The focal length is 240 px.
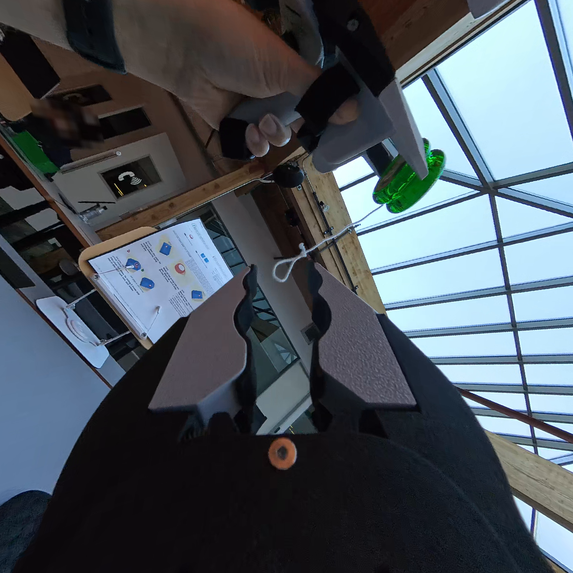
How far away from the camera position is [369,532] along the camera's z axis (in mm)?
40

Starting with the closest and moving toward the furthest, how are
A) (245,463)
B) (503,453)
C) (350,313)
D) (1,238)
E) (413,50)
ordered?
(245,463) < (350,313) < (1,238) < (413,50) < (503,453)

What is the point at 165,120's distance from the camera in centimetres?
426.9

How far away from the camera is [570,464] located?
4.901 m

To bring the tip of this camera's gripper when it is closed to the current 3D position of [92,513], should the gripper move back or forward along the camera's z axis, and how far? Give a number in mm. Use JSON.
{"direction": "back", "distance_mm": 111}

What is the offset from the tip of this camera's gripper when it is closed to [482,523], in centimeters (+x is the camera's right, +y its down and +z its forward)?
(3.5, 5.4, -11.2)

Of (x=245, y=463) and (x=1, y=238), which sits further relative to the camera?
(x=1, y=238)

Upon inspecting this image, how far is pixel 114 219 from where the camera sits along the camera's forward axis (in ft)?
9.287

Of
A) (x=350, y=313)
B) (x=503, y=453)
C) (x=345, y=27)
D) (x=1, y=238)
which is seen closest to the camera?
(x=350, y=313)

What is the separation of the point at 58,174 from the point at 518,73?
548.3cm

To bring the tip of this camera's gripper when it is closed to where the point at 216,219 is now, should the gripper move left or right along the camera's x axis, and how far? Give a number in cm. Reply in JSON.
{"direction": "left", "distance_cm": 128.5}

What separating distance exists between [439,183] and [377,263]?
1623mm

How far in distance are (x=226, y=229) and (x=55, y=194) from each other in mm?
2845

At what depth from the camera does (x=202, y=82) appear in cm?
16.3

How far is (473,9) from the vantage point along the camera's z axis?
116.7 cm

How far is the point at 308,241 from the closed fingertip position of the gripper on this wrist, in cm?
436.0

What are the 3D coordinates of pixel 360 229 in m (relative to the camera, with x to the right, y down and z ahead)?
(1.350, -1.030, 4.378)

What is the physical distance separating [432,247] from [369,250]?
1.025 meters

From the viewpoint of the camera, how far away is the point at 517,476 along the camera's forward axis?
3.054 meters

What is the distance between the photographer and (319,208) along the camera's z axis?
3722 millimetres

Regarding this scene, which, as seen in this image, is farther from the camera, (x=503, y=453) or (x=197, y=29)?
(x=503, y=453)

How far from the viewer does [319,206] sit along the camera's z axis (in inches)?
146.18

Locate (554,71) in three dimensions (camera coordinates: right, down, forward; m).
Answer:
(2.275, -1.827, 2.042)

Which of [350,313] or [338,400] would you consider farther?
[350,313]

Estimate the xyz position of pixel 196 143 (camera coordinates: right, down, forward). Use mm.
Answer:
(-1710, -2705, 4554)

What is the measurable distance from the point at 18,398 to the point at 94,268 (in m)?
0.345

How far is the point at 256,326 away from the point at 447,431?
5030 millimetres
